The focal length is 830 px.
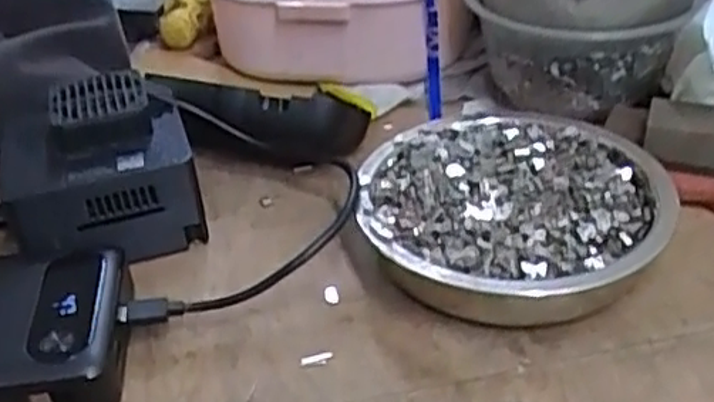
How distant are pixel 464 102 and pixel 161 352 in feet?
0.66

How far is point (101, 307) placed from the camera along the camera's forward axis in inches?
11.52

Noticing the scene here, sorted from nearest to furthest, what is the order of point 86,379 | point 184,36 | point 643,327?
point 86,379 → point 643,327 → point 184,36

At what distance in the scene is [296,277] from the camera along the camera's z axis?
328 mm

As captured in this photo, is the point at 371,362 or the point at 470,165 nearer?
the point at 371,362

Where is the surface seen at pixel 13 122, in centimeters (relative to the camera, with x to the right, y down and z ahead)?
(-15.6, -3.6, 37.2)

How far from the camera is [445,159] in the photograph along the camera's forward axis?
1.149 feet

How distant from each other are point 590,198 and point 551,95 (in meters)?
0.08

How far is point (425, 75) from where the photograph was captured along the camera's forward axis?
0.44m

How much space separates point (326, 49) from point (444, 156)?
0.374 ft

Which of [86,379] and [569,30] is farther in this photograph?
[569,30]

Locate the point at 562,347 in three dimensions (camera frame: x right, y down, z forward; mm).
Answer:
(73, 52, 296)

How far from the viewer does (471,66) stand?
45.7 cm

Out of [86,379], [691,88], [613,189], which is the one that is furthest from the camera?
[691,88]

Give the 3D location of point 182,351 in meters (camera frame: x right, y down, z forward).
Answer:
(-0.065, 0.056, 0.304)

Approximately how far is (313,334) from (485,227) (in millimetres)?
77

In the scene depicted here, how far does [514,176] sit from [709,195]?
85 mm

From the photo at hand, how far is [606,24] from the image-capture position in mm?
370

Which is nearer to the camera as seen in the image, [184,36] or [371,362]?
[371,362]

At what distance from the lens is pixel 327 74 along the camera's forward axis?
44.5 cm

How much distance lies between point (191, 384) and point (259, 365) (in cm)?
2.5

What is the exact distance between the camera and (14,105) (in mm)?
379

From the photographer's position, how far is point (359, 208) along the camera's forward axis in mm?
320
